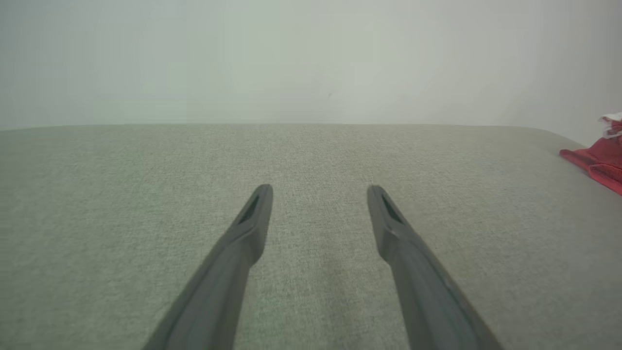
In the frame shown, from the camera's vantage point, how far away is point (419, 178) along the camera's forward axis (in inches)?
9.20

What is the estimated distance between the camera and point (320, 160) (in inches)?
9.52

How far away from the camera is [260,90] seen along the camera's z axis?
469 millimetres

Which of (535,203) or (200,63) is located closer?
(535,203)

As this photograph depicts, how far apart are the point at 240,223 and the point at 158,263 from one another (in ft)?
0.27

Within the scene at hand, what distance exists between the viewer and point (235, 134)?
11.09 inches

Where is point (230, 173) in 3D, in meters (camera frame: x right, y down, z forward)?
(-0.070, -0.009, 0.205)

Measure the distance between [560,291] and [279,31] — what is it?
49.7cm

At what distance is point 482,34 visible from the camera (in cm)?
51.3

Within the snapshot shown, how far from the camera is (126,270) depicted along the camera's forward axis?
0.12 metres

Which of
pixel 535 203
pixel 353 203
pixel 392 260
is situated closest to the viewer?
pixel 392 260

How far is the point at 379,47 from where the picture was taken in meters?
0.48

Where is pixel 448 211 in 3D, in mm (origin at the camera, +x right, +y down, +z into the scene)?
(117, 23, 196)

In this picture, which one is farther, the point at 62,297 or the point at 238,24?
the point at 238,24

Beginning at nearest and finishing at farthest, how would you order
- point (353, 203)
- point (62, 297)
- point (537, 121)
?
point (62, 297), point (353, 203), point (537, 121)

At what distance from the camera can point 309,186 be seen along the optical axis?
0.661 ft

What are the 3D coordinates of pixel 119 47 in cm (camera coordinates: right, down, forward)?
(-31.6, -22.7, 37.2)

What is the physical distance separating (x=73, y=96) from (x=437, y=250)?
590 mm

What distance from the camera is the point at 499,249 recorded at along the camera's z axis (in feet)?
0.55

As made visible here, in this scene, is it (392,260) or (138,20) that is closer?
(392,260)

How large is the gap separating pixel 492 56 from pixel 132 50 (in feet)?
2.51

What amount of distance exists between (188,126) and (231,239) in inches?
10.56

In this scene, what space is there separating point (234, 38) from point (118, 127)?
0.25 metres
